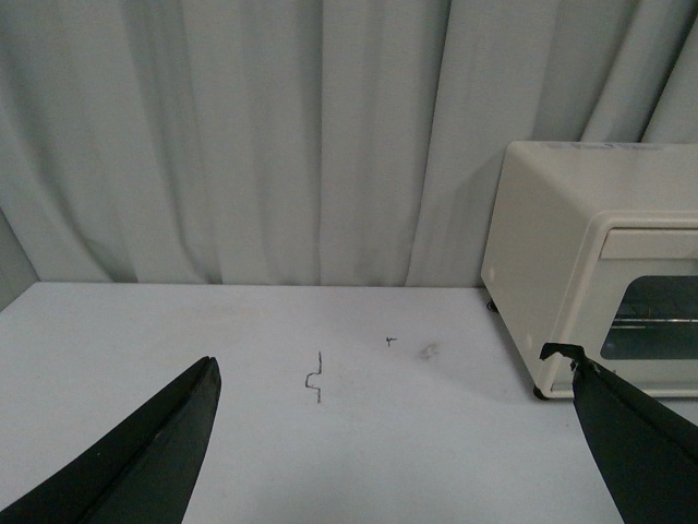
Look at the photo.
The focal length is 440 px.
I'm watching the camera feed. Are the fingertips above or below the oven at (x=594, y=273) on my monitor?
below
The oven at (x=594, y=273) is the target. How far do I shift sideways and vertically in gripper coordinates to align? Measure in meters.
right: 0.176 m and down: 0.096 m
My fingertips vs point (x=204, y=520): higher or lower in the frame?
higher
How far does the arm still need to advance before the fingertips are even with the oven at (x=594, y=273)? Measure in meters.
approx. 0.201 m
